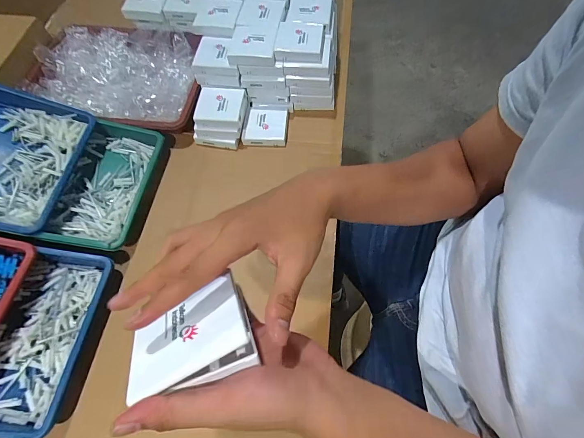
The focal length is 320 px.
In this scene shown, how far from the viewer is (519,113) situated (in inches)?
11.35

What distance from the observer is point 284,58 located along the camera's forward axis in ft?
1.902

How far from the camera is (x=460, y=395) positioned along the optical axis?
348 mm

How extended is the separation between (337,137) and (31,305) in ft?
1.894

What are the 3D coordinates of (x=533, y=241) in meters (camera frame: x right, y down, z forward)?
(0.195, 0.018, 0.247)

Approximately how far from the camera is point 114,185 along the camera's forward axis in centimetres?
59.7

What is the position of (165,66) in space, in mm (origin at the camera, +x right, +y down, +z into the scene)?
(-272, -332, 689)

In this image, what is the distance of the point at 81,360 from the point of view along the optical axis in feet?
1.622

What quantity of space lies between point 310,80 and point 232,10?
20.8cm

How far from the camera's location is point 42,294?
515 mm

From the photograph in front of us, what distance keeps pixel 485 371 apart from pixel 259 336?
214 millimetres

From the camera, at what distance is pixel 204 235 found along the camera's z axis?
27.2cm

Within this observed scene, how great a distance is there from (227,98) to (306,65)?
0.539 ft

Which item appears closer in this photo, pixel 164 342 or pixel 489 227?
pixel 164 342

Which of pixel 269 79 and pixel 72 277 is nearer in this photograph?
pixel 72 277

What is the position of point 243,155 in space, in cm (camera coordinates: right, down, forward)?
(-9.6, -12.9, 63.9)

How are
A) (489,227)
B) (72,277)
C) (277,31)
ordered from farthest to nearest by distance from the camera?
1. (277,31)
2. (72,277)
3. (489,227)

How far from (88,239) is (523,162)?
1.967 feet

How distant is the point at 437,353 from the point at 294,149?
428 millimetres

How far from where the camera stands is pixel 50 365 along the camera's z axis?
48.2cm

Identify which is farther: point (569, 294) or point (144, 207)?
point (144, 207)

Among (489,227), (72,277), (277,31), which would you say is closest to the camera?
(489,227)

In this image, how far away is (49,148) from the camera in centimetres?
57.3
